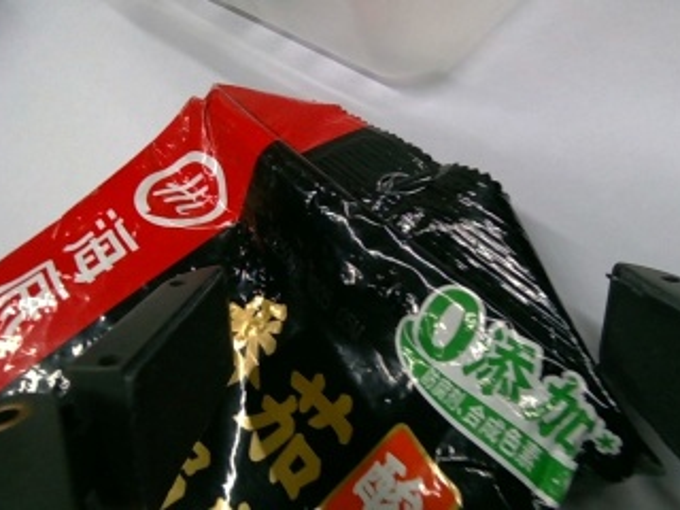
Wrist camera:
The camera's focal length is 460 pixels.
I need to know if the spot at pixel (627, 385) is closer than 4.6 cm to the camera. No
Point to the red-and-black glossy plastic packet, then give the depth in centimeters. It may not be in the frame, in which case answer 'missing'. (330, 319), 9.8 cm
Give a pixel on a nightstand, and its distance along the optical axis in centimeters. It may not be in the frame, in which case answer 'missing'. missing
